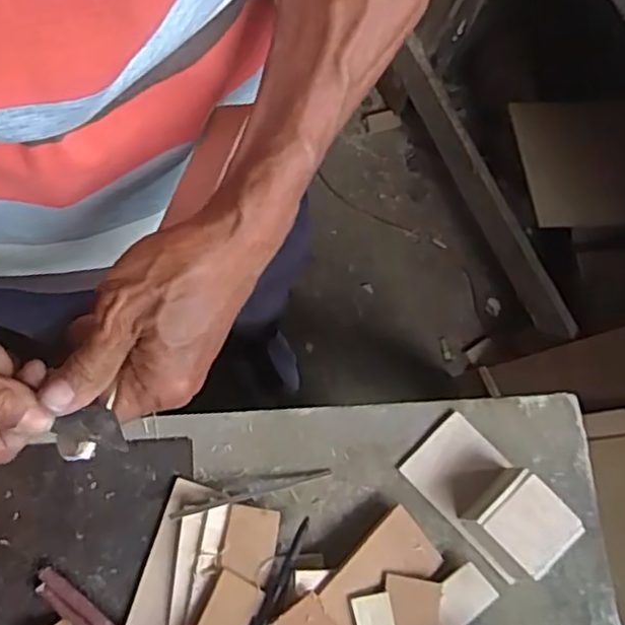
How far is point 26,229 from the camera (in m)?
0.38

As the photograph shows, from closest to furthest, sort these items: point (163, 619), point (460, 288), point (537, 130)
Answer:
point (163, 619) < point (537, 130) < point (460, 288)

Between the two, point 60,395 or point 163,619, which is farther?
point 163,619

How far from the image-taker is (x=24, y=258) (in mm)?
408

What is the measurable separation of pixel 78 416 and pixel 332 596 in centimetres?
31.3

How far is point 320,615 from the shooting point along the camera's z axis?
0.54 meters

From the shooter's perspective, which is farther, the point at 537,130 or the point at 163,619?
the point at 537,130

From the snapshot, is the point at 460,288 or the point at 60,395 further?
the point at 460,288

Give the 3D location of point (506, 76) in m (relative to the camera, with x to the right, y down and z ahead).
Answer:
(0.320, -0.405, 1.266)

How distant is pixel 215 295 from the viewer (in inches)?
12.53

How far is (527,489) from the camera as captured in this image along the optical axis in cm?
58.0

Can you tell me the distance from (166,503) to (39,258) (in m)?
0.25

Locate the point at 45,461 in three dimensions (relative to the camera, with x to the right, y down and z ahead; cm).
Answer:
(-22.4, 12.4, 55.4)

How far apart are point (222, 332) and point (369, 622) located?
1.096 feet

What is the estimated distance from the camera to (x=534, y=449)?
2.099ft

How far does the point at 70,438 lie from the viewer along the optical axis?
0.32 metres

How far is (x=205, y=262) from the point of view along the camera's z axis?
0.31 m

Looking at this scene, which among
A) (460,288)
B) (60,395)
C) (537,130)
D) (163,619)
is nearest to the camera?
(60,395)

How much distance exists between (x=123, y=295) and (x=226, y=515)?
307 mm

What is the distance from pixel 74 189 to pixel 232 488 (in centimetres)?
32.3

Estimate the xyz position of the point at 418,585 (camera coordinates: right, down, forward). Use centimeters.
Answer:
(7.7, 21.6, 57.8)

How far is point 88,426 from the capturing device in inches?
12.53

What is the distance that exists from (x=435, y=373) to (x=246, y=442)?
68.3cm
